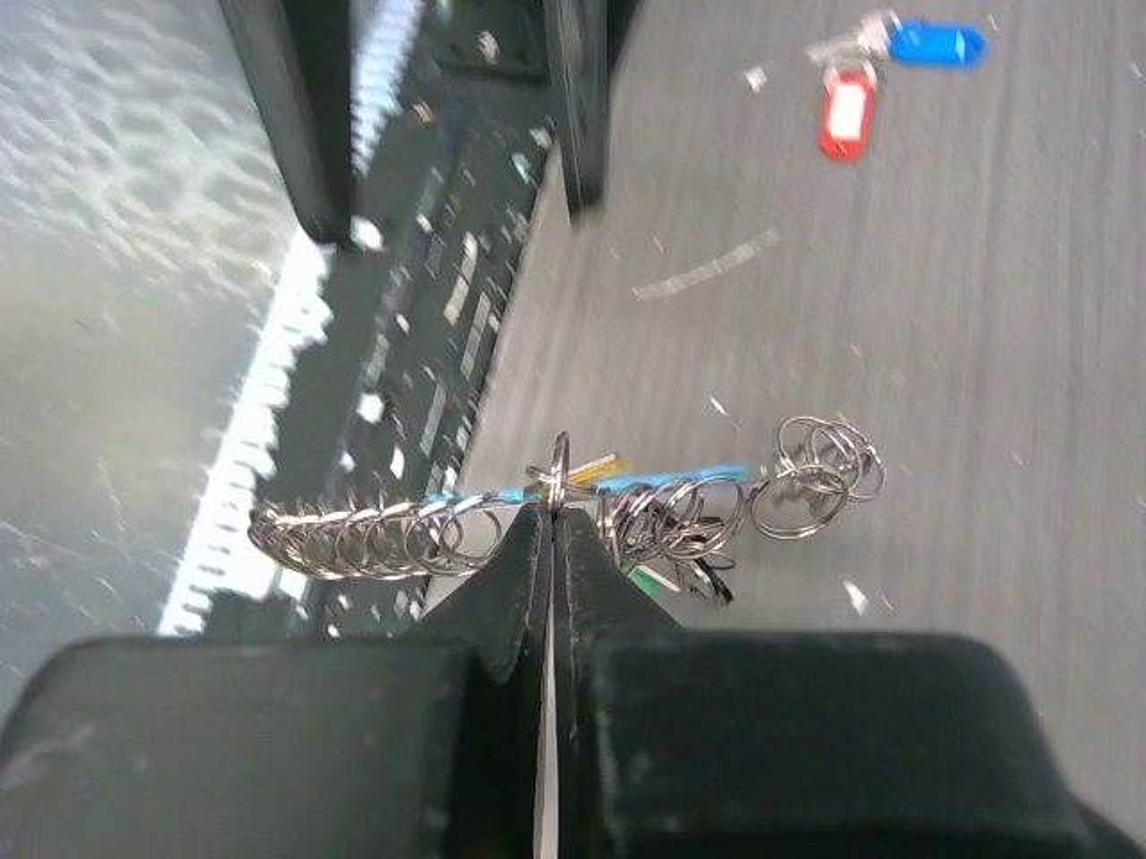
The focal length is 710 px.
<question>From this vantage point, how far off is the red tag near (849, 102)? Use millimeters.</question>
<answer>366mm</answer>
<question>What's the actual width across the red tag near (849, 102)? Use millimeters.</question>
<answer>24mm</answer>
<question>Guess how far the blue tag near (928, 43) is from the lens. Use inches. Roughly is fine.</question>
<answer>15in</answer>
